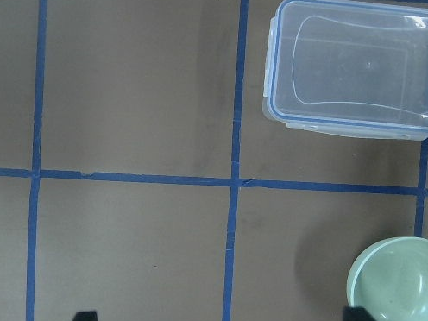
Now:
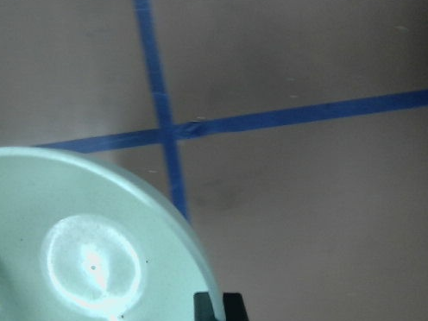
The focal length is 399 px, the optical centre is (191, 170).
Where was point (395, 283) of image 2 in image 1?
[333, 282]
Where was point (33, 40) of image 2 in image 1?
[177, 121]
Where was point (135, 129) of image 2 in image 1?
[218, 177]
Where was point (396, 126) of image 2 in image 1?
[344, 201]
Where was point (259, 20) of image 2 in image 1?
[290, 138]
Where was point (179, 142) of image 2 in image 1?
[239, 188]
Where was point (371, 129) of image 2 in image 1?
[333, 200]
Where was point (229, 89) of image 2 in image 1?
[270, 167]
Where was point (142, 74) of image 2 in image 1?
[229, 150]
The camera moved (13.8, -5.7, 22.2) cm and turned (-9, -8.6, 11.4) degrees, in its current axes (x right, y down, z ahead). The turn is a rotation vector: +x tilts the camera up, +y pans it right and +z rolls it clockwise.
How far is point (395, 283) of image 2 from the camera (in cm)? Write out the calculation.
Match in image 1: (333, 282)
Lens distortion: small
With the camera's turn undone = (333, 282) rotated by (9, 8.6, -11.4) degrees = (414, 185)
Shift in y = 185 - 283 = -98 px
Pixels from centre = 185 - 170 = 15 px
Depth = (focal length * move down - pixels from centre * move ahead) / shift = (399 * (-5.7) - 15 * 22.2) / (-98) = (-2274.3 - 333) / (-98) = -2607.3 / (-98) = 26.6 cm
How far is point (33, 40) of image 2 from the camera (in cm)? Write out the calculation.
Match in image 1: (177, 121)
Lens distortion: small
With the camera's turn undone = (177, 121) rotated by (9, 8.6, -11.4) degrees = (221, 53)
Shift in x = 221 - 33 = 188 px
Pixels from centre = 221 - 191 = 30 px
Depth = (focal length * move right - pixels from centre * move ahead) / shift = (399 * 13.8 - 30 * 22.2) / 188 = (5506.2 - 666) / 188 = 4840.2 / 188 = 25.7 cm
